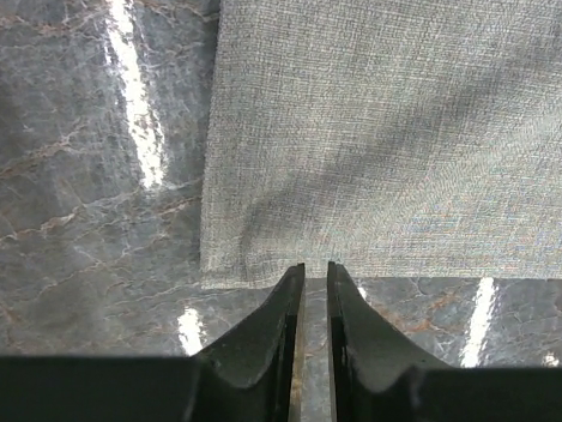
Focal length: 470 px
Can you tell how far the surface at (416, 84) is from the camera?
0.147 meters.
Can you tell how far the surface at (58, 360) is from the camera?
0.036 meters.
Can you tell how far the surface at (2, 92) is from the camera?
0.137 meters.
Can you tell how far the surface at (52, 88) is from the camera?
0.137 meters.
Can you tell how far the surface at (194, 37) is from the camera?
0.133 meters.
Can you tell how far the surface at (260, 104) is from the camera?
0.144 meters.
